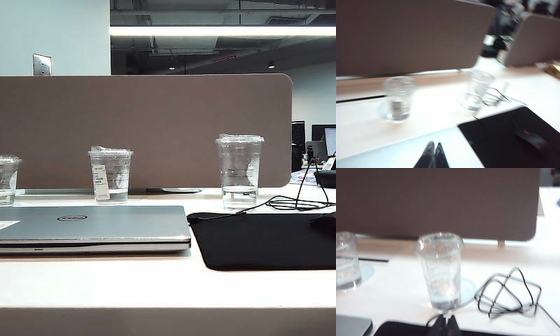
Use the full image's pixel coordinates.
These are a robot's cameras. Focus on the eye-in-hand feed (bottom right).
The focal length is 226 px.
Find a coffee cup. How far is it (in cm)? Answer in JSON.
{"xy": [441, 270], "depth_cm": 41.9}
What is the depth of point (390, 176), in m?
0.680
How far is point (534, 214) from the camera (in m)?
0.649
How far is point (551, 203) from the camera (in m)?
1.080
